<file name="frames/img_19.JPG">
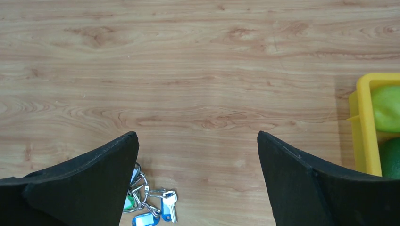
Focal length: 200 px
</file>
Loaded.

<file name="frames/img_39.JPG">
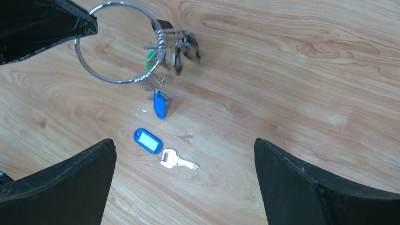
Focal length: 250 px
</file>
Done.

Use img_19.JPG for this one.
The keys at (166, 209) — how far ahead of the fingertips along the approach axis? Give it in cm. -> Something like 1.0 centimetres.
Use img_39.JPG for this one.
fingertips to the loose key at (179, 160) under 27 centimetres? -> yep
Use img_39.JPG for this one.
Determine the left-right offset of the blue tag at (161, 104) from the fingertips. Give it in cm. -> Best guess: 2.6 centimetres left.
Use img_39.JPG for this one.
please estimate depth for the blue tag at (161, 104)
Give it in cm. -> Somewhere near 32.8 centimetres.
